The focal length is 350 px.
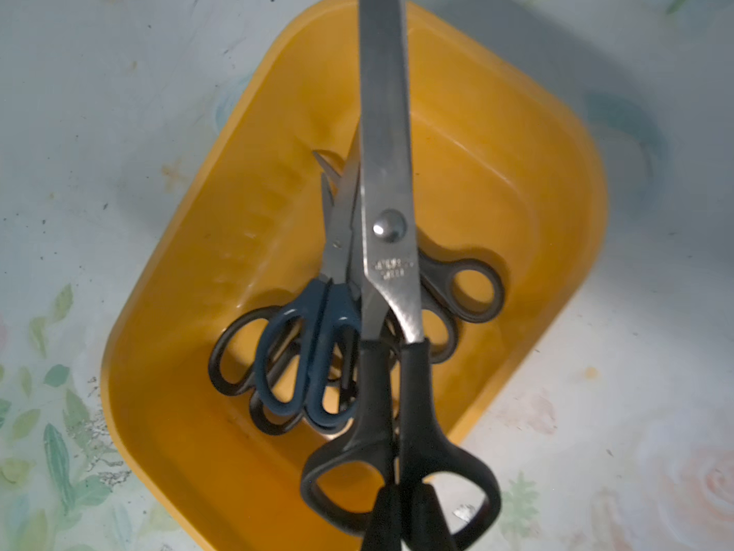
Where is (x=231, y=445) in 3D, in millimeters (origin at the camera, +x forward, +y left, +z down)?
(230, 88, 104)

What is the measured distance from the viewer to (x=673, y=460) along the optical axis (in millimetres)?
169

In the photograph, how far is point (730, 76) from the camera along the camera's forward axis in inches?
6.78

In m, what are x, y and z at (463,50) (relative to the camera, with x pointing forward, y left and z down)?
(0.145, -0.040, -0.086)

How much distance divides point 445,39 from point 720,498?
253 millimetres

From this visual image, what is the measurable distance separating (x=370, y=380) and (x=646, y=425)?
0.600ft

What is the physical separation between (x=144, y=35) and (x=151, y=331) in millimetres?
211

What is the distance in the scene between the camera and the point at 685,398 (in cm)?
16.9

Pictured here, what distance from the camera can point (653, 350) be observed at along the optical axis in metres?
0.175

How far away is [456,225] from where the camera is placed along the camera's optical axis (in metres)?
0.205

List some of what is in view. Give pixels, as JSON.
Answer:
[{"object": "small stamp", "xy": [393, 266]}, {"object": "large scissors", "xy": [389, 228]}, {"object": "storage box", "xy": [590, 193]}]

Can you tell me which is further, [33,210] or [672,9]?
[33,210]

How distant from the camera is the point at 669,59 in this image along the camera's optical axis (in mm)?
181

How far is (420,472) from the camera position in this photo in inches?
3.16

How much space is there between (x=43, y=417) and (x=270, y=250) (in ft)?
0.780

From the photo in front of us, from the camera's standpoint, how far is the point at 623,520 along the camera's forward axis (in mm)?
175

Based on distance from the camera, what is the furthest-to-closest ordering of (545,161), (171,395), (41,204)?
1. (41,204)
2. (171,395)
3. (545,161)

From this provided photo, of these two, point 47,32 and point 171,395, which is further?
point 47,32
